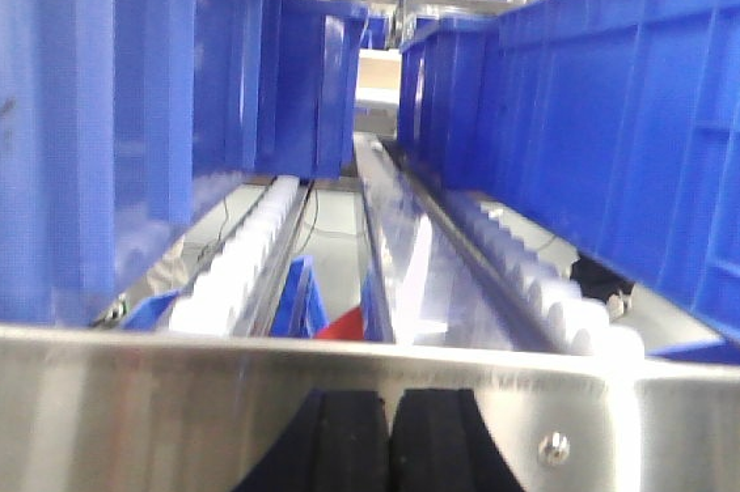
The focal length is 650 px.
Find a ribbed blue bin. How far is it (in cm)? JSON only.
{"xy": [307, 111], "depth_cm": 66.6}
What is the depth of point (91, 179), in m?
0.211
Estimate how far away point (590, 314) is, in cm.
30.8
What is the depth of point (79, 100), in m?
0.204
